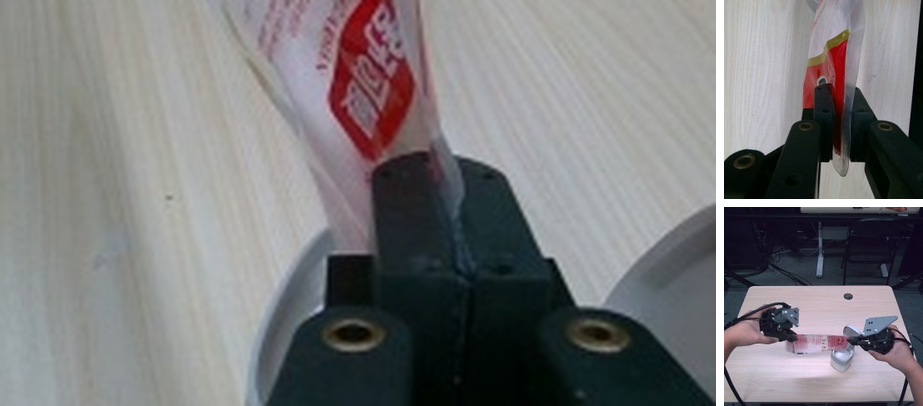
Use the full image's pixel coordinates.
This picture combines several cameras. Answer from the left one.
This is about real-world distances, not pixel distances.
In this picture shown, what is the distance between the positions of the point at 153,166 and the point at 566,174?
0.647 ft

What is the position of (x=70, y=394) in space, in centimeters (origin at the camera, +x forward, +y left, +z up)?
(28.6, 10.9, -7.2)

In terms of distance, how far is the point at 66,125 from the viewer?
34.6 centimetres

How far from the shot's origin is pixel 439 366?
0.279 feet

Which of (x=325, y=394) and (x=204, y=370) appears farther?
(x=204, y=370)

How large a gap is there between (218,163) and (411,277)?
0.890 feet

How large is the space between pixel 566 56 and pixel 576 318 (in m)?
0.353

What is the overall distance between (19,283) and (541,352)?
280mm

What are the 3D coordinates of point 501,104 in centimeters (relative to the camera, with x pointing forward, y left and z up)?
(38.3, -7.4, 5.1)

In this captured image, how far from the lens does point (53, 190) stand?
1.077ft

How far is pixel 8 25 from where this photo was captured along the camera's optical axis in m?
0.371

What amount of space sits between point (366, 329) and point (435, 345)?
12 mm

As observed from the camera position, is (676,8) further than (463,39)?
Yes

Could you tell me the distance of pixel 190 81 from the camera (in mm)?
367

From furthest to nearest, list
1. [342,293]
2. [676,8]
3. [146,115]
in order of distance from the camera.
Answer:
1. [676,8]
2. [146,115]
3. [342,293]

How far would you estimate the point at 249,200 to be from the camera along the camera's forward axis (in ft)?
1.106

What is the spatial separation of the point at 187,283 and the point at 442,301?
24.5 centimetres

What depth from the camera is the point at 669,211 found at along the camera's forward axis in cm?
36.2

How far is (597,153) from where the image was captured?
37.4 centimetres

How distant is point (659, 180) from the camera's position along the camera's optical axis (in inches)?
14.60

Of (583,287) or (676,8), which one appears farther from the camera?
(676,8)

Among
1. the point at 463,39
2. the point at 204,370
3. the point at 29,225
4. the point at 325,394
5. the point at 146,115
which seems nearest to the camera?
the point at 325,394

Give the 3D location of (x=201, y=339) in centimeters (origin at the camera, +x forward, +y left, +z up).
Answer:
(30.3, 6.3, -5.4)
